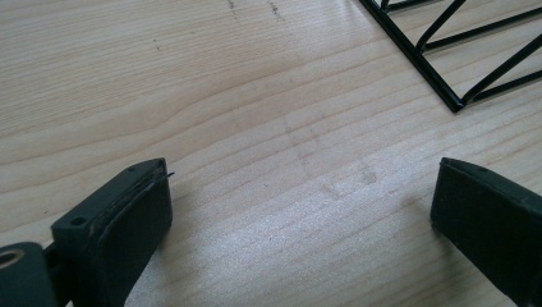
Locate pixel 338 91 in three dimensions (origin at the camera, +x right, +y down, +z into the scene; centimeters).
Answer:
(3.1, -2.9, 12.7)

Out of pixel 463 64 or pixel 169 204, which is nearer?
pixel 169 204

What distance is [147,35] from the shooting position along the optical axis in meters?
0.145

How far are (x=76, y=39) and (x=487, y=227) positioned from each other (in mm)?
193

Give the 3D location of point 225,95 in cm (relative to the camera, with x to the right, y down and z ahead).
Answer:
(-2.1, -2.7, 12.8)

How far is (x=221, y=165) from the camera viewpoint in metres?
0.113

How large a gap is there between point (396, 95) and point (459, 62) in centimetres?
3.9

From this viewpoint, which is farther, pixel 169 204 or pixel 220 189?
pixel 220 189

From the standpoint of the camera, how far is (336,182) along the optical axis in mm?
109

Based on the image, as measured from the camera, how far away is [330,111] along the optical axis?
4.82 inches

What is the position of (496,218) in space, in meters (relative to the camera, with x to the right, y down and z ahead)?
(0.054, 0.016, 0.066)

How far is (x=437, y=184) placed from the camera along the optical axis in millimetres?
85

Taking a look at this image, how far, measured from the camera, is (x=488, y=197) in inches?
2.68

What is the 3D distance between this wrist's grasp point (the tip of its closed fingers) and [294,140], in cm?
1.4

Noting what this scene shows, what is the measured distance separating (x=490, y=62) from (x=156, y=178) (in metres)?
0.157

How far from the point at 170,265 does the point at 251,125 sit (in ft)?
0.205

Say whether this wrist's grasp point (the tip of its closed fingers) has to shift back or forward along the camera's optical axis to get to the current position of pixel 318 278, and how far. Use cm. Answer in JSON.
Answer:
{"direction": "back", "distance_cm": 1.9}

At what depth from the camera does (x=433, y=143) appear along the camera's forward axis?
0.115 m

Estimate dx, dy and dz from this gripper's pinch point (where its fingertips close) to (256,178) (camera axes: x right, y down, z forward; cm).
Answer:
(-1.5, 0.2, -0.3)

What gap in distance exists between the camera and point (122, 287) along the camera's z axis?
2.53 inches

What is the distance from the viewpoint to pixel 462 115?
4.73 inches

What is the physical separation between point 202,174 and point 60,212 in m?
0.056

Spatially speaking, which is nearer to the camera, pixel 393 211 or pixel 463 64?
pixel 393 211

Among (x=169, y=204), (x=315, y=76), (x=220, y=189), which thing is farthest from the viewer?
(x=315, y=76)

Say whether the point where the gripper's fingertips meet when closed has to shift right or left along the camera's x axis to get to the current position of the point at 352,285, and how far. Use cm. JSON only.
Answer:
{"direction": "right", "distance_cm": 1.8}

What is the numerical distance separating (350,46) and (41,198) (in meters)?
0.152

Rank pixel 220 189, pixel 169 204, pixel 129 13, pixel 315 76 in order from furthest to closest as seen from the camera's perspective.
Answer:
pixel 129 13, pixel 315 76, pixel 220 189, pixel 169 204
